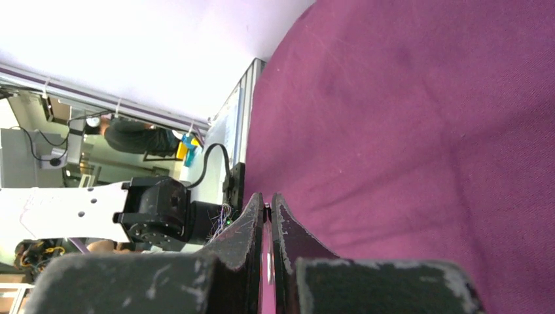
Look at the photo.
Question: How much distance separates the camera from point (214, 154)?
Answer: 61.2 cm

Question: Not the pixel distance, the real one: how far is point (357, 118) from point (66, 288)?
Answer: 23.1 cm

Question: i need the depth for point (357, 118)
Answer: 23.8 cm

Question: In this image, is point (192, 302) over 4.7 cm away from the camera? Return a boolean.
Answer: False

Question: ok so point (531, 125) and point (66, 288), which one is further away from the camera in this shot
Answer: Point (531, 125)

